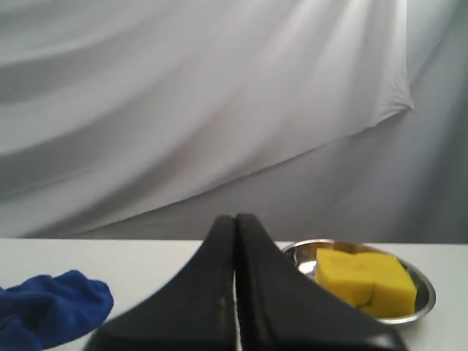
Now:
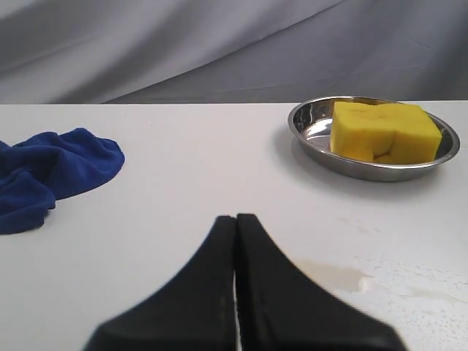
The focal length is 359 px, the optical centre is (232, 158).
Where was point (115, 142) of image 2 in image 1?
[105, 283]
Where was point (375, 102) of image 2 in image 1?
[354, 249]
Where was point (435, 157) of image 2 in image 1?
[414, 310]
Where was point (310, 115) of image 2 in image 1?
[294, 258]
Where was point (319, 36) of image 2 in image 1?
[302, 174]
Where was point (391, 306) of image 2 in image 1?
out of view
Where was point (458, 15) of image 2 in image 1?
[426, 160]
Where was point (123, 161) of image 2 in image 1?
[112, 305]
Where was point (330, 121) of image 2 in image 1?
[315, 263]
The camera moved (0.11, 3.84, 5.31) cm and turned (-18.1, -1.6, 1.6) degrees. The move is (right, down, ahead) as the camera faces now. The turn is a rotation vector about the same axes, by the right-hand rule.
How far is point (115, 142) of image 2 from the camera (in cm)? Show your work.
Match in image 1: (105, 283)
Lens distortion: small
Without the rotation = (105, 283) rotated by (18.1, 1.6, -1.6) degrees = (125, 167)
Parallax in y = 167 − 142 = 25 px
Pixels from centre = 167 − 158 = 9 px
Depth = (focal length × move down − pixels from centre × move ahead) ÷ parallax = (359 × 3.84 − 9 × 5.31) ÷ 25 = (1378.56 − 47.79) ÷ 25 = 1330.77 ÷ 25 = 53.2 cm
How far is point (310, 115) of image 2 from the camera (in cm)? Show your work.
Match in image 1: (294, 258)
Lens distortion: small
Without the rotation = (294, 258) rotated by (18.1, 1.6, -1.6) degrees = (303, 140)
Parallax in y = 140 − 115 = 25 px
Pixels from centre = 140 − 158 = -18 px
Depth = (focal length × move down − pixels from centre × move ahead) ÷ parallax = (359 × 3.84 − (-18) × 5.31) ÷ 25 = (1378.56 − (-95.58)) ÷ 25 = 1474.14 ÷ 25 = 59.0 cm
